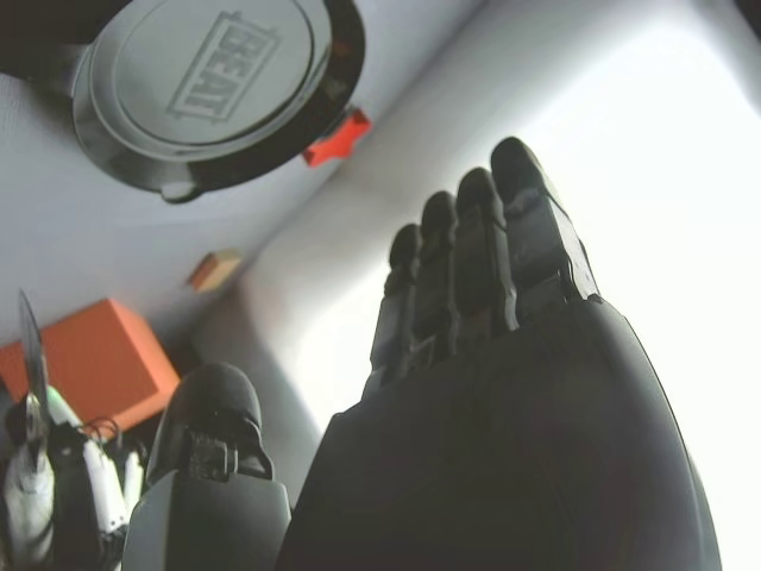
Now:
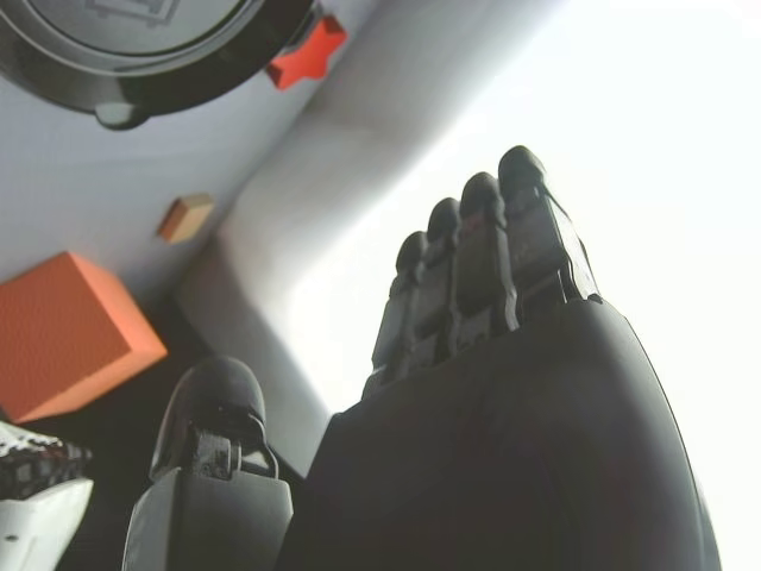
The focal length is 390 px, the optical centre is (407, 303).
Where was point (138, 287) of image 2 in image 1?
[163, 330]
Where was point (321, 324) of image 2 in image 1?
[330, 369]
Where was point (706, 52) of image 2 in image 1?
[678, 146]
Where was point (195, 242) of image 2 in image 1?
[219, 290]
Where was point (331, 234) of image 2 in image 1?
[345, 287]
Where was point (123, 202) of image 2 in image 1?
[164, 257]
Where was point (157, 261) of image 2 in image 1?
[182, 306]
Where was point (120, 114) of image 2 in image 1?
[182, 191]
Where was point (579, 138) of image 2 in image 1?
[569, 213]
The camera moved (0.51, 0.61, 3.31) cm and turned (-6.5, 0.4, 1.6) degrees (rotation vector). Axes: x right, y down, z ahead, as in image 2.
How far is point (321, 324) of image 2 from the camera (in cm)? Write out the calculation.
Match in image 1: (330, 369)
Lens distortion: small
Corrected for the turn = (330, 369) rotated by (6.5, -0.4, -1.6) degrees = (329, 326)
Disparity in x = 329 − 321 = 8 px, too small to triangulate
Depth ≈ 50.8 cm
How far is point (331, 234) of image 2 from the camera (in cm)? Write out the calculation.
Match in image 1: (345, 287)
Lens distortion: small
Corrected for the turn = (345, 287) rotated by (6.5, -0.4, -1.6) degrees = (340, 244)
Disparity in y = 244 − 234 = 10 px
Pixels from centre = 244 − 303 = -59 px
Depth = (focal length × move down − pixels from centre × move ahead) / disparity = (390 × 0.61 − (-59) × 3.31) / 10 = (237.9 − (-195.29)) / 10 = 433.19 / 10 = 43.3 cm
